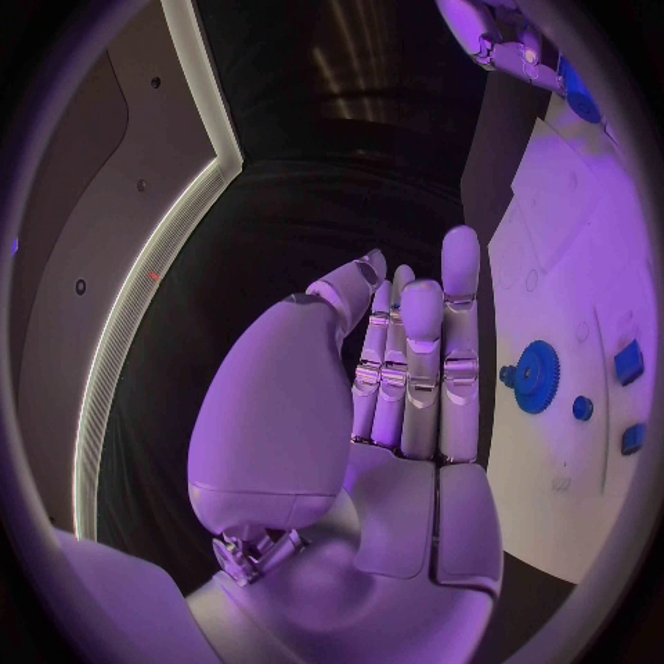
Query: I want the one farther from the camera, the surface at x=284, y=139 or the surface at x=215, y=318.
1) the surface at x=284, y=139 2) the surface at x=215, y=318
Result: 1
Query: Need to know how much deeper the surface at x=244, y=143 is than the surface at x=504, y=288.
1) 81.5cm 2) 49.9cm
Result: 1
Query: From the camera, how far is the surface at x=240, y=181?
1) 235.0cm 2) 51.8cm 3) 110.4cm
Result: 3
